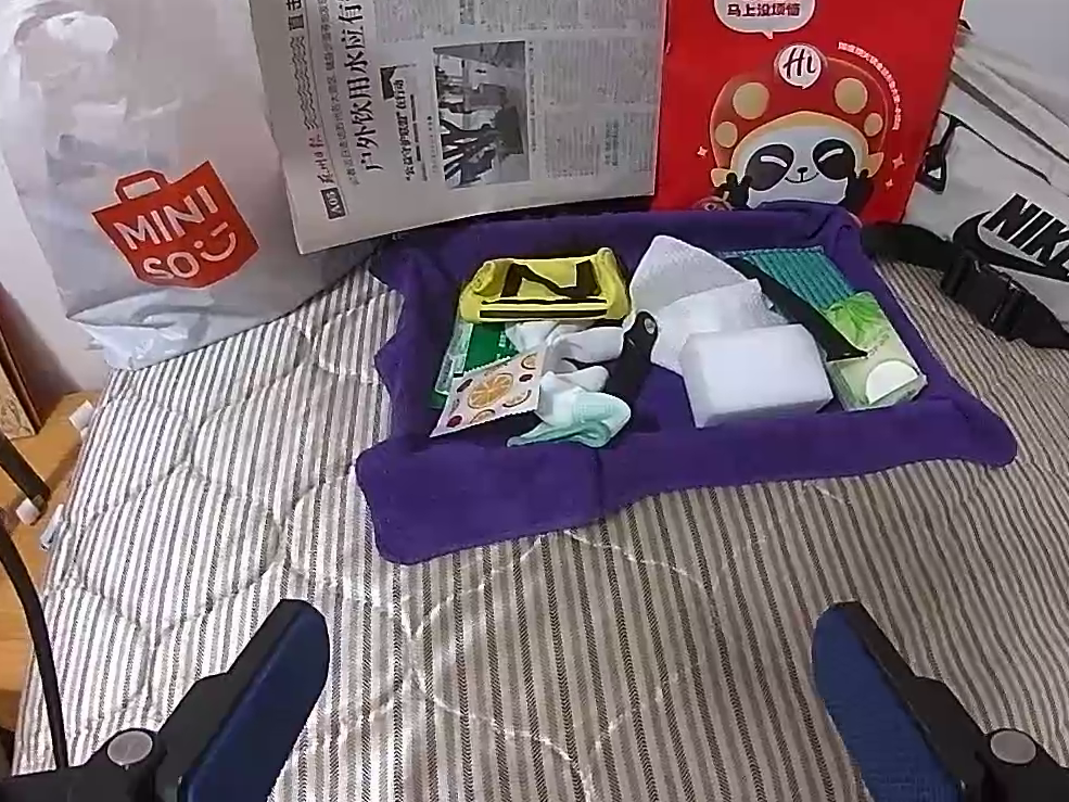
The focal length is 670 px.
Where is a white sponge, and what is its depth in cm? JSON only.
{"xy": [741, 371], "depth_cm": 36.9}
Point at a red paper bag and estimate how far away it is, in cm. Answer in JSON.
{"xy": [807, 23], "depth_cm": 38.8}
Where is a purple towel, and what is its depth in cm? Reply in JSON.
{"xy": [463, 488], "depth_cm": 33.8}
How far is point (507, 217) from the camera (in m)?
0.475
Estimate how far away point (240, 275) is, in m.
0.402
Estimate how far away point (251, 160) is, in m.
0.347
